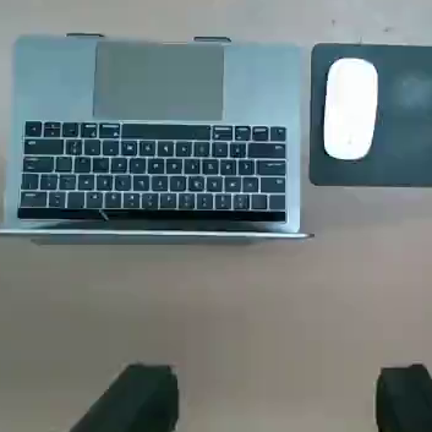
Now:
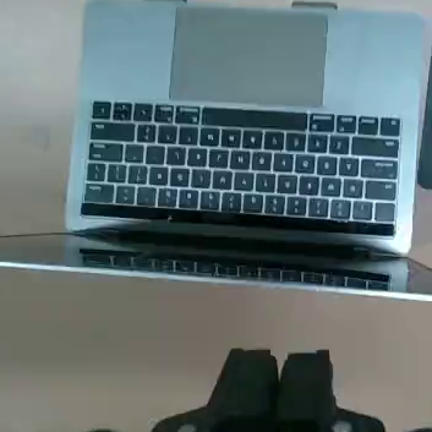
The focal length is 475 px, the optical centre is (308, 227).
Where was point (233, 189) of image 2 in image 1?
[150, 190]
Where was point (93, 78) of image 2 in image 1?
[25, 103]
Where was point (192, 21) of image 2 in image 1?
[110, 54]
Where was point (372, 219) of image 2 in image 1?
[267, 208]
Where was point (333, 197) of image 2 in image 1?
[234, 192]
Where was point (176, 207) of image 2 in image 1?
[103, 207]
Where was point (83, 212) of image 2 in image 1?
[20, 216]
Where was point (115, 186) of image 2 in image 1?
[48, 193]
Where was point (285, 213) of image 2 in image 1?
[196, 207]
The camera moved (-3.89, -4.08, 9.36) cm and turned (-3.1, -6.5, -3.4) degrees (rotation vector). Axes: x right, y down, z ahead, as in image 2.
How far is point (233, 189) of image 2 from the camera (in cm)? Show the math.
Match in image 1: (150, 190)
Lens distortion: small
Without the rotation = (150, 190) rotated by (3.1, 6.5, 3.4) degrees = (210, 158)
Parallax in y = 158 - 189 = -31 px
Pixels from centre = 158 - 227 = -69 px
Depth = (focal length * move down - pixels from centre * move ahead) / parallax = (475 * (-4.08) - (-69) * 9.36) / (-31) = (-1938 - (-645.84)) / (-31) = -1292.16 / (-31) = 41.7 cm
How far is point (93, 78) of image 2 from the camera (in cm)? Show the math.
Match in image 1: (25, 103)
Lens distortion: small
Without the rotation = (25, 103) rotated by (3.1, 6.5, 3.4) degrees = (98, 69)
Parallax in y = 69 - 78 = -9 px, too small to triangulate
Estimated depth ≈ 42.0 cm
